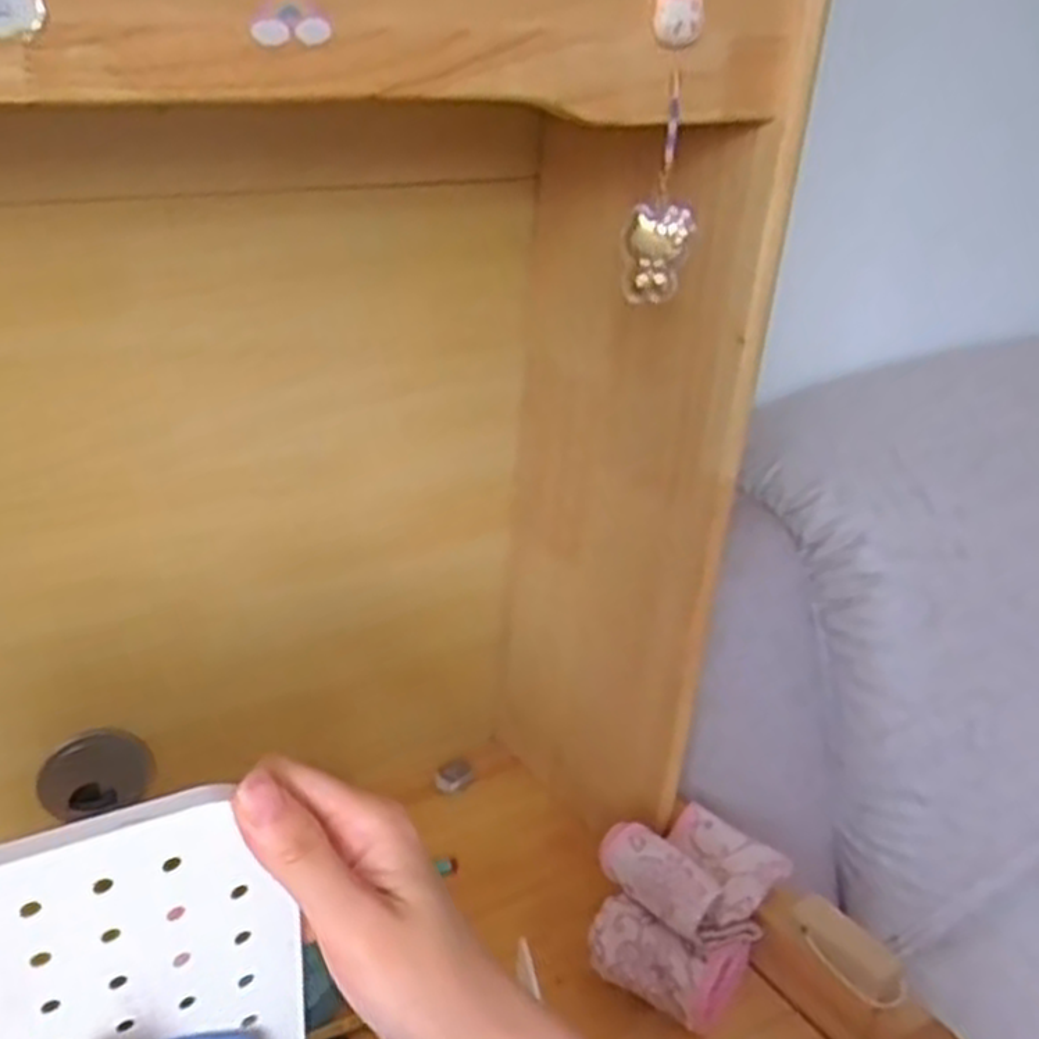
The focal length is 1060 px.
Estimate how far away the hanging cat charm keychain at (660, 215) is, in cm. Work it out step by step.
Endpoints: (678, 71), (633, 304)
Real span ≈ 10.0 cm
Apparent span = √((678 − 633)² + (304 − 71)²) = 237 px
Depth = focal length × real span ÷ apparent span = 1060 × 10.0 ÷ 237 = 44.7 cm
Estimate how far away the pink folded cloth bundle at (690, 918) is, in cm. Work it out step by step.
Endpoints: (725, 821), (624, 989)
Real span ≈ 11.2 cm
Apparent span = √((725 − 624)² + (989 − 821)²) = 196 px
Depth = focal length × real span ÷ apparent span = 1060 × 11.2 ÷ 196 = 60.6 cm
